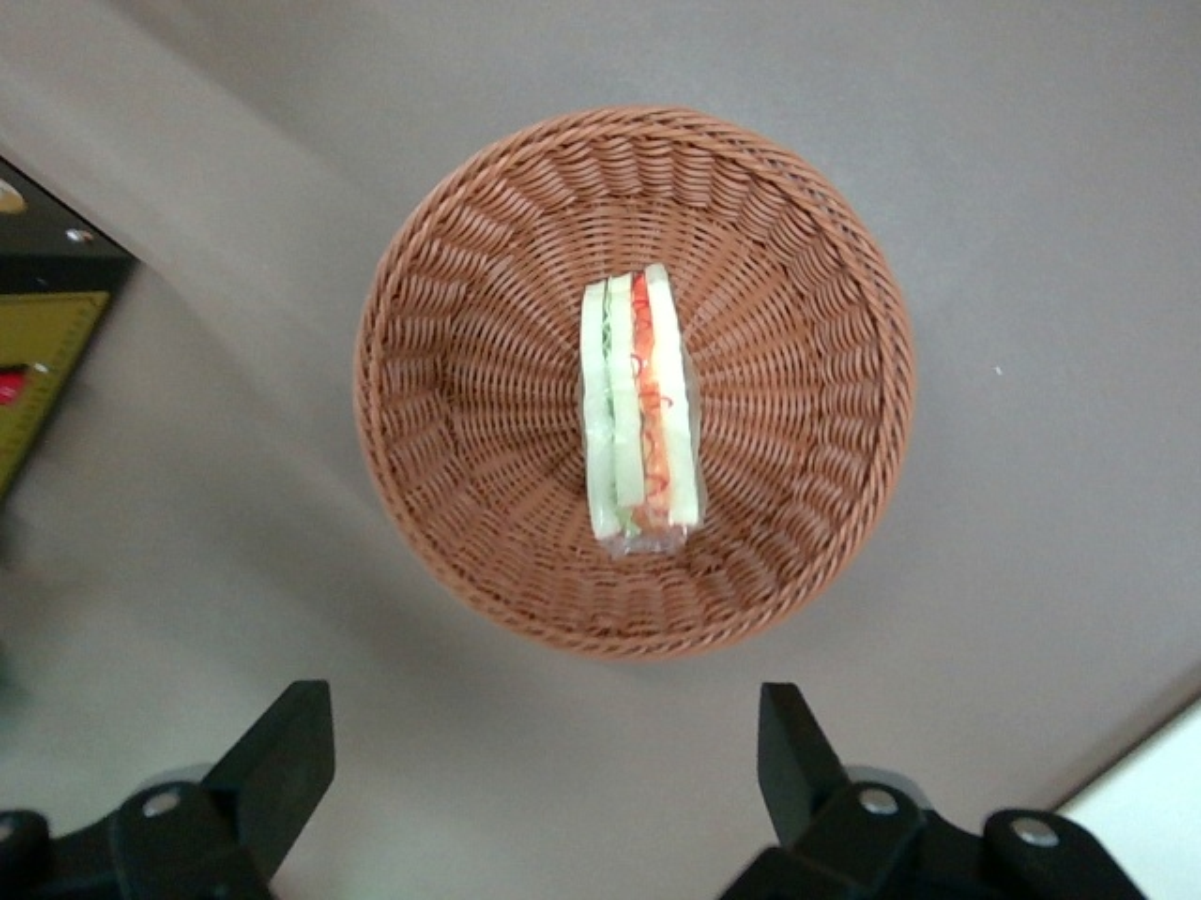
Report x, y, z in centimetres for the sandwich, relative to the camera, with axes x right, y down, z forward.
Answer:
(1.5, -2.1, 33.8)
